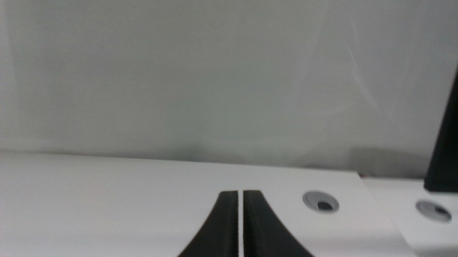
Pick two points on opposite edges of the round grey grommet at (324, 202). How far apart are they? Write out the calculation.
True size ~ 5.6 cm
Edges: (303, 202), (337, 202)
Size in pixels = 337 - 303 = 34 px
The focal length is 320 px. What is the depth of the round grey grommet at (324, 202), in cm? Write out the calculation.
Distance = focal length * true size / size in pixels = 320 * 5.6 / 34 = 52.7 cm
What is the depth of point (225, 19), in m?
0.517
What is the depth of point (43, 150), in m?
0.574
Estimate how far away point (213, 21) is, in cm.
51.6
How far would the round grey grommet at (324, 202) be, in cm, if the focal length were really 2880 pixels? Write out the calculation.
Distance = focal length * true size / size in pixels = 2880 * 5.6 / 34 = 474.4 cm
